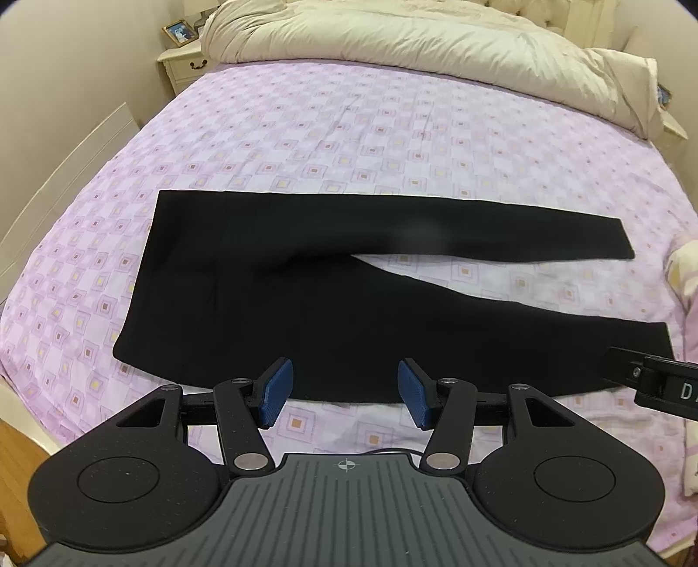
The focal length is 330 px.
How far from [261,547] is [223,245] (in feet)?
1.240

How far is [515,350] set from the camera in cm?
31.9

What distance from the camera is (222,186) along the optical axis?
463mm

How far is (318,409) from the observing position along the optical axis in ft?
0.990

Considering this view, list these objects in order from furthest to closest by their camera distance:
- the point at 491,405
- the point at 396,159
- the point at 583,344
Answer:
the point at 396,159 → the point at 583,344 → the point at 491,405

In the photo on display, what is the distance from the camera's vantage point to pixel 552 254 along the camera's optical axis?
0.382 m

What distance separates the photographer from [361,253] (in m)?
0.383

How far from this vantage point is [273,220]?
0.398 m

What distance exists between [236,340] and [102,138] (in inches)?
60.23

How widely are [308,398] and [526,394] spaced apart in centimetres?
25.0

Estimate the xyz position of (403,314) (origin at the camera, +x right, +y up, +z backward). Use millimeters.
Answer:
(62, -20, -345)

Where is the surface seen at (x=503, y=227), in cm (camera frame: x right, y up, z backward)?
(21.8, 9.5, -40.0)

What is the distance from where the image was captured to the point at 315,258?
0.380 metres

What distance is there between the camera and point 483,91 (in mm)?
625

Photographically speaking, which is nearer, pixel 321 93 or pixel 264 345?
pixel 264 345

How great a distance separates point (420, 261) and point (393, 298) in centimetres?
6.8

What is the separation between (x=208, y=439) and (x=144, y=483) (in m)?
0.268

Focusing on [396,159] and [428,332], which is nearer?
[428,332]

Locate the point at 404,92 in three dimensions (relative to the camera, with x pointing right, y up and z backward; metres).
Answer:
(0.129, 0.456, -0.602)

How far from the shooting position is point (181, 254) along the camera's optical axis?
0.372 meters

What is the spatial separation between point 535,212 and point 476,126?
249 mm

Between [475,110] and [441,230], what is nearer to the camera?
[441,230]

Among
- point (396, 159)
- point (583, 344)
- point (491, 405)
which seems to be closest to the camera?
point (491, 405)
